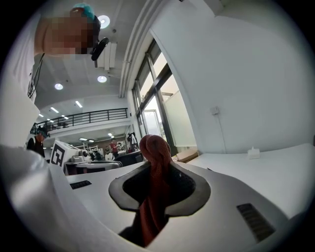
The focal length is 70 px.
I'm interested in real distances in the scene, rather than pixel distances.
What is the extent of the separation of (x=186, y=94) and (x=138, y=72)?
3.689 m

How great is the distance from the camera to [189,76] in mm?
893

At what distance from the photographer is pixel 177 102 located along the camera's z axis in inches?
63.21

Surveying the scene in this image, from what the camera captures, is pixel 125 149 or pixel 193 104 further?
pixel 125 149

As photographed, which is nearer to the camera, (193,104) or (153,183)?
(153,183)

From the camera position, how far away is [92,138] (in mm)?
3595

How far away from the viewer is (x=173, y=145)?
1849 millimetres

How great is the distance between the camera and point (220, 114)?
0.658m

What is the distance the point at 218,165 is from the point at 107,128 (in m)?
5.034

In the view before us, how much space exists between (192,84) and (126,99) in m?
4.876

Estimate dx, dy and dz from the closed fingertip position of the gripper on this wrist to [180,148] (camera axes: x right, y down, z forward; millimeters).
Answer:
(542, 523, 1675)

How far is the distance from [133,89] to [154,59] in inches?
92.67

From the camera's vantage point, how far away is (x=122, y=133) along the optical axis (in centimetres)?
424.6

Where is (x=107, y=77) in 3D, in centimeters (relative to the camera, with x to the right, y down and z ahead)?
(-305.8, -282.6, 333.8)

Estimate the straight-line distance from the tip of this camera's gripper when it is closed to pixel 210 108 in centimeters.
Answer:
91.5

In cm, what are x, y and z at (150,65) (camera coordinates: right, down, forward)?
(-33.4, -219.6, 225.9)

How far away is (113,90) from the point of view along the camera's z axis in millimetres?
4357

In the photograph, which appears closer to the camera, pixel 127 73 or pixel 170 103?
pixel 170 103

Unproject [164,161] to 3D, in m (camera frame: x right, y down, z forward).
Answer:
(0.007, 0.049, 0.094)

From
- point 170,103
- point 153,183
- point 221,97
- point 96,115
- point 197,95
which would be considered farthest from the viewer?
point 96,115

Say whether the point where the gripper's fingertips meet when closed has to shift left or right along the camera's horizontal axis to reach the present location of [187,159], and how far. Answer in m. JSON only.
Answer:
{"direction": "right", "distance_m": 0.359}

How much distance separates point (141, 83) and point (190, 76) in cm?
319.7

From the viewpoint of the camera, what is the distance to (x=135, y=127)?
152.18 inches

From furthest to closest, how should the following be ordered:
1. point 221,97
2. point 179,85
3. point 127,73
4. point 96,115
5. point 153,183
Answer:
point 96,115, point 127,73, point 179,85, point 221,97, point 153,183

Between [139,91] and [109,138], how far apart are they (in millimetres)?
3273

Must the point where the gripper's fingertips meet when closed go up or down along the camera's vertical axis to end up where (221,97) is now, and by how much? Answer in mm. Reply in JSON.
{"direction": "up", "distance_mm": 346}

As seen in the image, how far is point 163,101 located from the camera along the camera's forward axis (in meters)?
2.034
